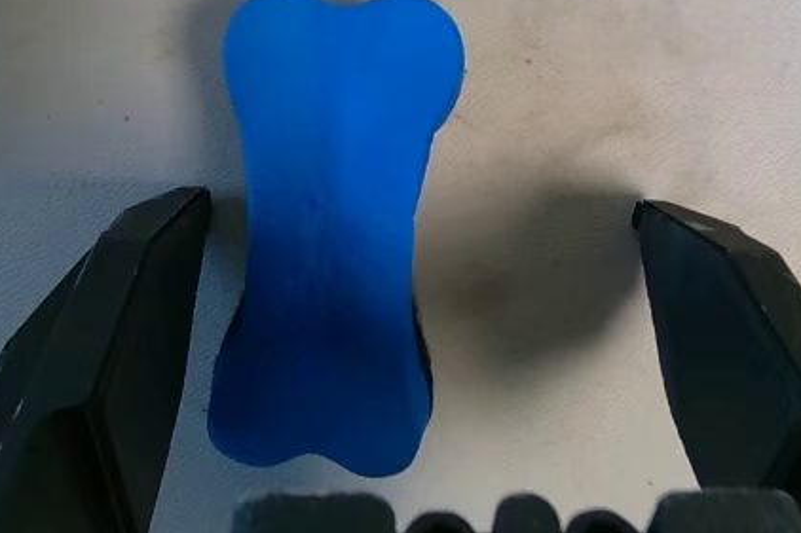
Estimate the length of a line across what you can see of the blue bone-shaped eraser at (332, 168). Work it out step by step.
Physical span ≈ 7.4 cm
Endpoints: (305, 453), (349, 2)
Span in the image = √((349 - 305)² + (453 - 2)²) = 453 px
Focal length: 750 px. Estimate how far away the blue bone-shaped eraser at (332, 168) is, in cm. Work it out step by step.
Depth = focal length · physical span / span in the image = 750 · 7.4 / 453 = 12.3 cm
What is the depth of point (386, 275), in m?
0.119
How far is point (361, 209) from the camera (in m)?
0.118
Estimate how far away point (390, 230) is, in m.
0.119
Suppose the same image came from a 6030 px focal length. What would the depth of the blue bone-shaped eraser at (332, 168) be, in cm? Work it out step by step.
Depth = focal length · physical span / span in the image = 6030 · 7.4 / 453 = 98.5 cm
